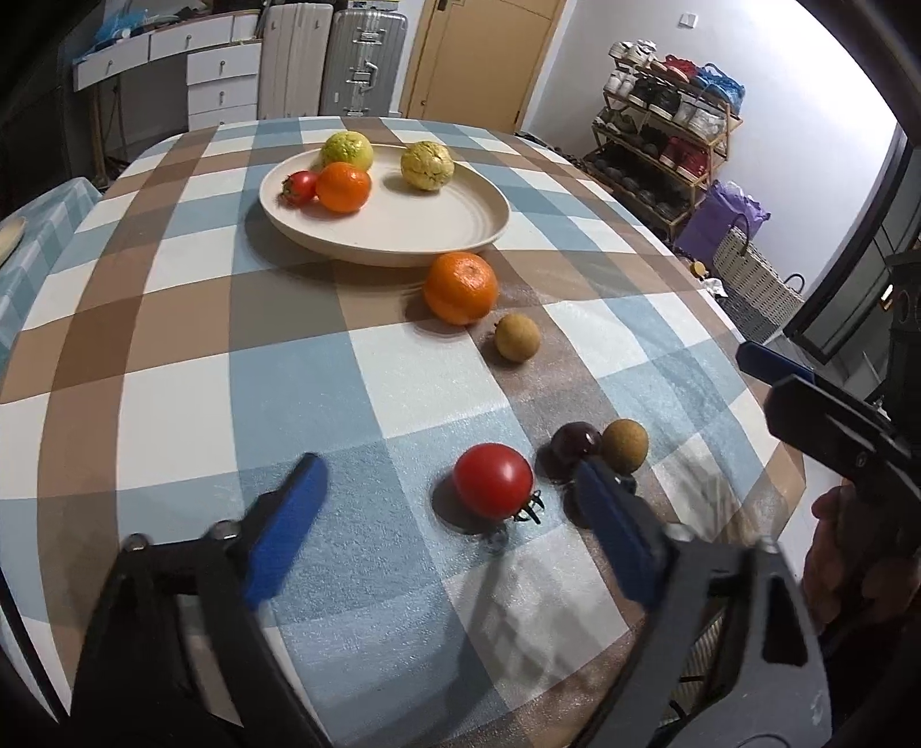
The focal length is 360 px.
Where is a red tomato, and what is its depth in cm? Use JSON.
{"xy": [494, 481], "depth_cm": 12.0}
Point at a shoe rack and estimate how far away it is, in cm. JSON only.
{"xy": [662, 144], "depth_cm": 119.1}
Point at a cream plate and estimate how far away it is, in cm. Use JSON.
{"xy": [403, 231], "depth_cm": 24.7}
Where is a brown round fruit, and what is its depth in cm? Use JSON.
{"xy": [625, 446], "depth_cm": 14.5}
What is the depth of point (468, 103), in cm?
194.4
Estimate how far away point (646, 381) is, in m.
0.215
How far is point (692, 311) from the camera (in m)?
0.305
